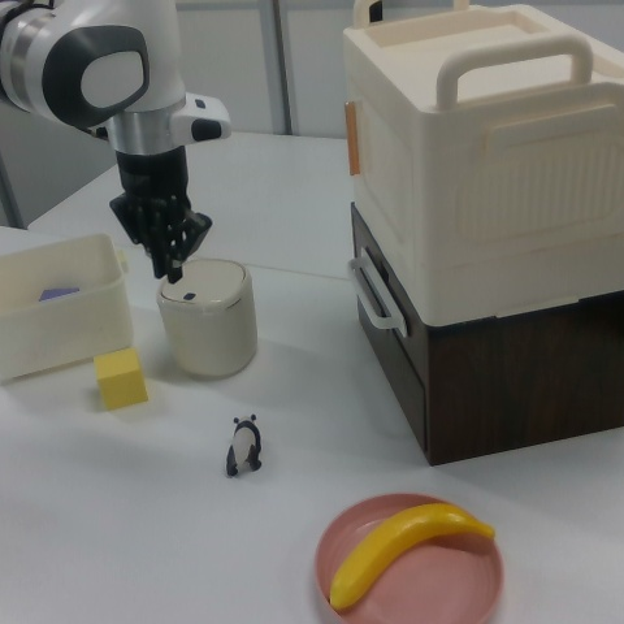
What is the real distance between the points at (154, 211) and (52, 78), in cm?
22.2
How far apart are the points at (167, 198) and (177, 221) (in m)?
0.03
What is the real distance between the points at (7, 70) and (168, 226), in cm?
24.8
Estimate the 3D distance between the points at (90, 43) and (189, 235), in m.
0.25
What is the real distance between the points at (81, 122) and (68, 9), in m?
0.10
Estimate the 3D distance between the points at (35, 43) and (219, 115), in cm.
20.3
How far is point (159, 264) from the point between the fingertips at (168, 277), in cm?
2.1
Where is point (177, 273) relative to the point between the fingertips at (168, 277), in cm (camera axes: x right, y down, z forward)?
1.4, -0.4, -2.4
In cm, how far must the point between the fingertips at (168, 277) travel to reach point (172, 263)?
3.4
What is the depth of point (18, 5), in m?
0.74
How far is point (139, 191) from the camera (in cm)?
84.5
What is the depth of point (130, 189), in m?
0.85
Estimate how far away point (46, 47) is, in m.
0.68
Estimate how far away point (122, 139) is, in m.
0.81
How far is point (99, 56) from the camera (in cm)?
68.8
